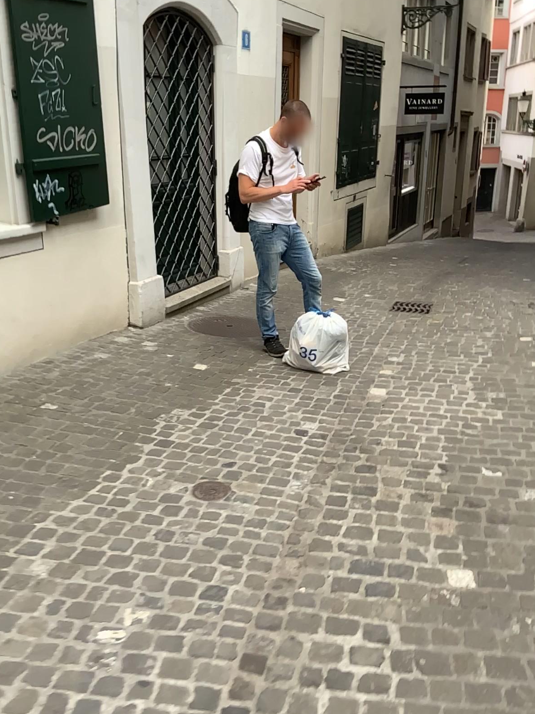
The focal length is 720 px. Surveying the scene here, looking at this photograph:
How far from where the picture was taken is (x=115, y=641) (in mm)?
2225

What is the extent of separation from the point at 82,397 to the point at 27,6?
2366 millimetres

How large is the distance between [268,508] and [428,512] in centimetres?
66

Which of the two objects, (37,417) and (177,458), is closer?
(177,458)

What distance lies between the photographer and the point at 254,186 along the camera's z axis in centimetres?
482

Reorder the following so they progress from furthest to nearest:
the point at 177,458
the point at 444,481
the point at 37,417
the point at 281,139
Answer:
the point at 281,139, the point at 37,417, the point at 177,458, the point at 444,481

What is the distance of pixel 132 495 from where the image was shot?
311 cm

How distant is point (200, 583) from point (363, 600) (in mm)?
563

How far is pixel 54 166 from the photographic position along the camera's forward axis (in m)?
4.63

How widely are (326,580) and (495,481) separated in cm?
109

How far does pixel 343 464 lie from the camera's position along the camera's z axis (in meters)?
3.45

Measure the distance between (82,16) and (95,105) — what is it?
1.73 feet

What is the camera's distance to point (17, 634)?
224cm

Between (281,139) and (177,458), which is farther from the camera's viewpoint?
(281,139)

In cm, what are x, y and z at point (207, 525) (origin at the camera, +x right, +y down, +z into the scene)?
(-24, 67, 289)

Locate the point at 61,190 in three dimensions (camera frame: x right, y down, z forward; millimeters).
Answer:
(-1339, -1085, 4706)

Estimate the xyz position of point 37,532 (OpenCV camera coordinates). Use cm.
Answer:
(-89, 68, 279)

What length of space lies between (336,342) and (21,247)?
6.92 ft

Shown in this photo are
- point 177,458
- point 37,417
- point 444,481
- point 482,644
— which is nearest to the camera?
point 482,644

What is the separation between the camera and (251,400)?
426 cm

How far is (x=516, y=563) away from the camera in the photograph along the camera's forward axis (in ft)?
8.55

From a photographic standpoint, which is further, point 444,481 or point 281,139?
point 281,139

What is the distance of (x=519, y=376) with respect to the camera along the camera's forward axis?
464 centimetres
